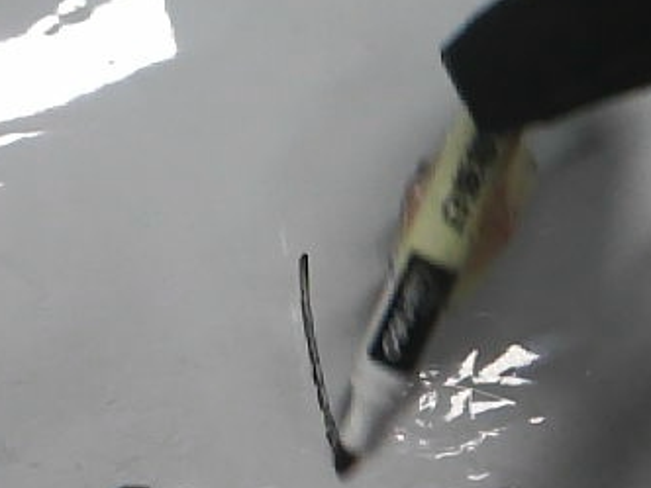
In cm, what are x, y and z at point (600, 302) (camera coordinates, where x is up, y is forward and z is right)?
(-1.8, 29.4, 8.4)

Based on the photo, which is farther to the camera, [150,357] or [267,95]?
[267,95]

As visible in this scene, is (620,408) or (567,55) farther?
(620,408)

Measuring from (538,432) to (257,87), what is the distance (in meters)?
0.12

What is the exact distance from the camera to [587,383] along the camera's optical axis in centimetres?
28.0

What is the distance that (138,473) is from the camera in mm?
216

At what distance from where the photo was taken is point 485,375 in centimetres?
26.6

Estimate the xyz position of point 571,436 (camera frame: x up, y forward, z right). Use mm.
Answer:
(-54, 271, 69)

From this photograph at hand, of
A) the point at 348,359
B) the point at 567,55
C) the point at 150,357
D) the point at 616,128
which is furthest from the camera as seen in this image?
the point at 616,128

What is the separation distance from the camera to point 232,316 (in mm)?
239

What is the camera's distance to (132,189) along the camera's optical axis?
0.24 meters

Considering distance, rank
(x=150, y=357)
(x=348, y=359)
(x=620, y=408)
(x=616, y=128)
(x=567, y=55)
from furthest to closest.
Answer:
(x=616, y=128), (x=620, y=408), (x=348, y=359), (x=150, y=357), (x=567, y=55)

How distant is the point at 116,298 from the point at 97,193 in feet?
0.09

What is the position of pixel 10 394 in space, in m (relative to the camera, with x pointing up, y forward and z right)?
(-0.033, 0.210, -0.069)

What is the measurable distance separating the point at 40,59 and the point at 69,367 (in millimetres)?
76

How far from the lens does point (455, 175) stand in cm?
21.7

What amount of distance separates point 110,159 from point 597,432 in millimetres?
155

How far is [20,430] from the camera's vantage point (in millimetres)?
209

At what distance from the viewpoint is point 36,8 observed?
0.24m

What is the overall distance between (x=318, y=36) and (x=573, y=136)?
92 mm

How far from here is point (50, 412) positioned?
21.3 centimetres

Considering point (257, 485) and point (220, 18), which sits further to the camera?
point (220, 18)
